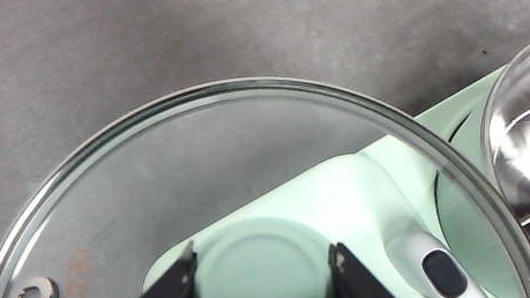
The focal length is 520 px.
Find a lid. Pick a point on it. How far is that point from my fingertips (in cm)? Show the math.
Where the fingertips would meet: at (268, 265), depth ≈ 12.3 cm
Lid: at (148, 185), depth ≈ 38.5 cm
Forward = object depth - fingertip depth = 38.5 - 12.3 = 26.2 cm
Right of the fingertips ≈ -8.6 cm
Down from the fingertips ≈ 0.4 cm
Total distance = sqrt(forward^2 + right^2 + down^2) = sqrt(26.2^2 + (-8.6)^2 + 0.4^2) = 27.6 cm
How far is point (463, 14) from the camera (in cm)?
45.0
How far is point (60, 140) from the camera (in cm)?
42.1
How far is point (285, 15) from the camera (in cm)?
45.5
